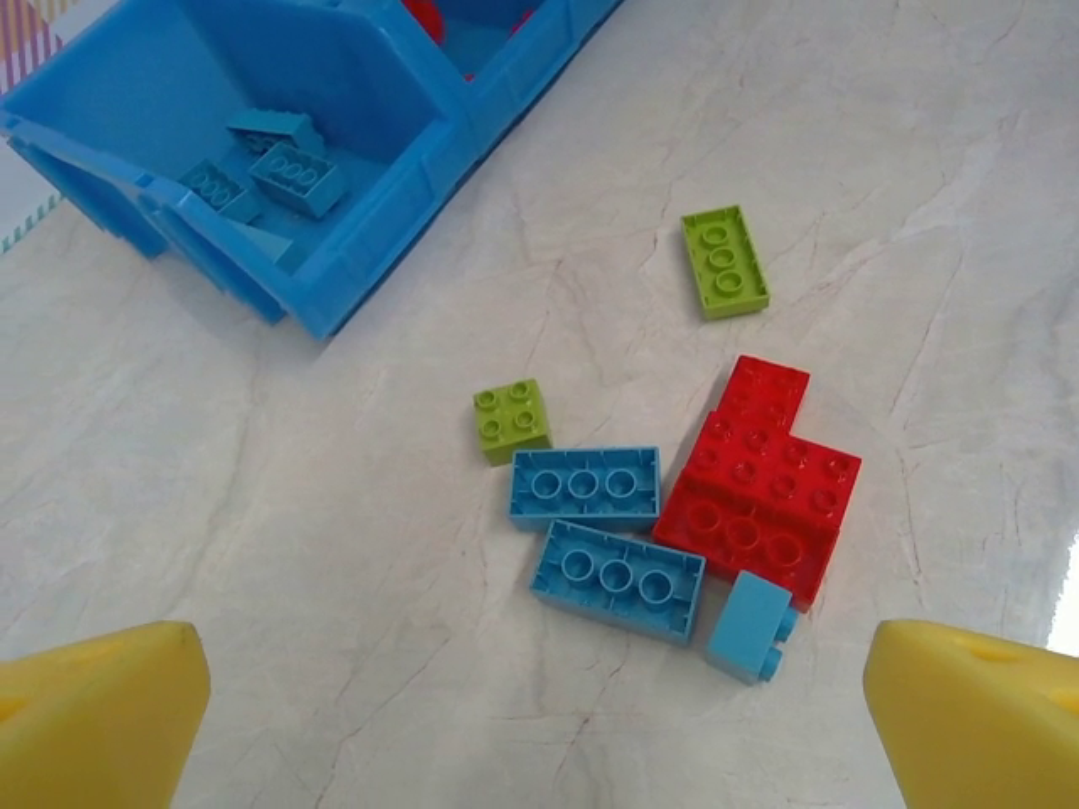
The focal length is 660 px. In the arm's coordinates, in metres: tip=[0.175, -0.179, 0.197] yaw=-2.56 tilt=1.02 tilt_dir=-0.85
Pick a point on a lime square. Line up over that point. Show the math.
Lime square: pixel (509, 418)
Spot straight below the gripper: (642, 751)
Gap right in the image ≈ -0.046 m
Gap up in the image ≈ 0.139 m
Image right, in the arm's axes = (cos(yaw), sin(yaw)) = (cos(-2.56), sin(-2.56)) = (-0.836, -0.549)
Image up, in the arm's axes = (-sin(yaw), cos(yaw)) = (0.549, -0.836)
Move = gap right · image right + gap up · image up = -0.046 · (-0.836, -0.549) + 0.139 · (0.549, -0.836) = (0.115, -0.091) m
Goal = tip + move = (0.175, -0.179) + (0.115, -0.091) = (0.290, -0.270) m
Distance to move = √(0.115² + (-0.091)²) = 0.147 m
Lined up before moving (within 0.02 m)? 0.147 ≥ 0.02, so no
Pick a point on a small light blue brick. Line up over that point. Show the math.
Small light blue brick: pixel (749, 626)
Spot straight below the gripper: (642, 751)
Gap right in the image ≈ 0.043 m
Gap up in the image ≈ 0.036 m
Image right, in the arm's axes = (cos(yaw), sin(yaw)) = (cos(-2.56), sin(-2.56)) = (-0.836, -0.549)
Image up, in the arm's axes = (-sin(yaw), cos(yaw)) = (0.549, -0.836)
Move = gap right · image right + gap up · image up = 0.043 · (-0.836, -0.549) + 0.036 · (0.549, -0.836) = (-0.016, -0.054) m
Goal = tip + move = (0.175, -0.179) + (-0.016, -0.054) = (0.159, -0.233) m
Distance to move = √((-0.016)² + (-0.054)²) = 0.056 m
Lined up before moving (within 0.02 m)? 0.056 ≥ 0.02, so no
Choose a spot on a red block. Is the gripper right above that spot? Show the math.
Red block: pixel (762, 489)
Spot straight below the gripper: (642, 751)
Gap right in the image ≈ 0.059 m
Gap up in the image ≈ 0.092 m
Image right, in the arm's axes = (cos(yaw), sin(yaw)) = (cos(-2.56), sin(-2.56)) = (-0.836, -0.549)
Image up, in the arm's axes = (-sin(yaw), cos(yaw)) = (0.549, -0.836)
Move = gap right · image right + gap up · image up = 0.059 · (-0.836, -0.549) + 0.092 · (0.549, -0.836) = (0.001, -0.109) m
Goal = tip + move = (0.175, -0.179) + (0.001, -0.109) = (0.176, -0.288) m
Distance to move = √(0.001² + (-0.109)²) = 0.109 m
Lined up (within 0.02 m)? 0.109 ≥ 0.02, so no
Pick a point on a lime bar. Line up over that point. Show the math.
Lime bar: pixel (725, 262)
Spot straight below the gripper: (642, 751)
Gap right in the image ≈ 0.065 m
Gap up in the image ≈ 0.223 m
Image right, in the arm's axes = (cos(yaw), sin(yaw)) = (cos(-2.56), sin(-2.56)) = (-0.836, -0.549)
Image up, in the arm's axes = (-sin(yaw), cos(yaw)) = (0.549, -0.836)
Move = gap right · image right + gap up · image up = 0.065 · (-0.836, -0.549) + 0.223 · (0.549, -0.836) = (0.068, -0.222) m
Goal = tip + move = (0.175, -0.179) + (0.068, -0.222) = (0.243, -0.401) m
Distance to move = √(0.068² + (-0.222)²) = 0.232 m
Lined up before moving (within 0.02 m)? 0.232 ≥ 0.02, so no
